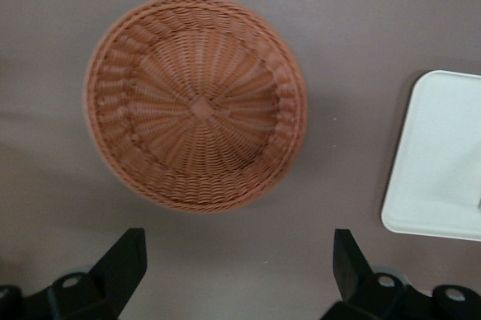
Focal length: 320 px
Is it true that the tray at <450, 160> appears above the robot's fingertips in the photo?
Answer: yes
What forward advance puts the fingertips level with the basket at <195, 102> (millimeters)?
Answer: 313
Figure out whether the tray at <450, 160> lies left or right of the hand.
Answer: right
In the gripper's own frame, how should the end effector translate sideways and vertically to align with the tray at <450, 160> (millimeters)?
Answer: 302 right, 49 down
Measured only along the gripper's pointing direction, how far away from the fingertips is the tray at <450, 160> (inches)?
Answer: 13.0
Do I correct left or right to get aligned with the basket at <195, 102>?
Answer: left
